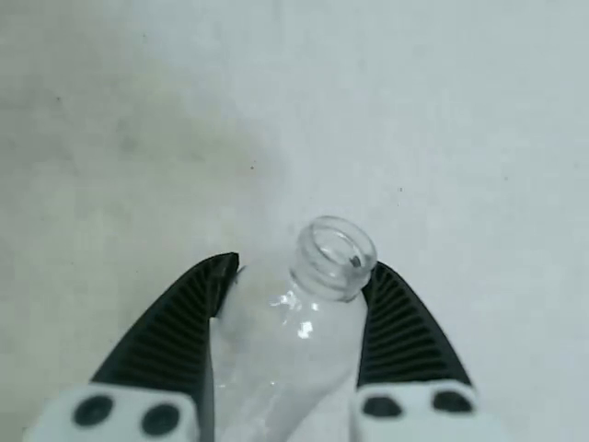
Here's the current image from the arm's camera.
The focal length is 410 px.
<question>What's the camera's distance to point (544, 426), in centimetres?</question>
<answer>21.7</answer>
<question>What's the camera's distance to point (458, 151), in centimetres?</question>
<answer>17.0</answer>
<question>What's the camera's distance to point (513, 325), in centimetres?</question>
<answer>19.8</answer>
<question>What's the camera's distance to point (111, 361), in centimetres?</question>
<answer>8.5</answer>
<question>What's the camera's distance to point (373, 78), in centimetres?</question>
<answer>16.1</answer>
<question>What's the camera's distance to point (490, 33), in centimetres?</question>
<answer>15.8</answer>
